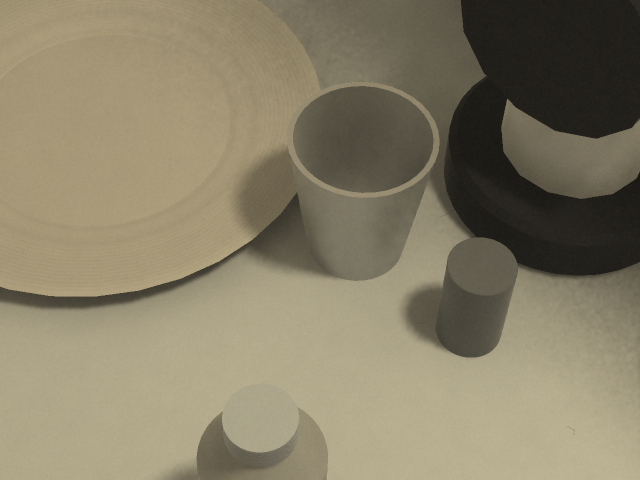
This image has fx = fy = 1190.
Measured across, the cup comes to 2.7 in.
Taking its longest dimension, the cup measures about 4.0 in.
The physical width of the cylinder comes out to 1.3 in.
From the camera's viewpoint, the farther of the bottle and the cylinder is the cylinder.
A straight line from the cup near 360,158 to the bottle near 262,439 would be 8.8 in long.
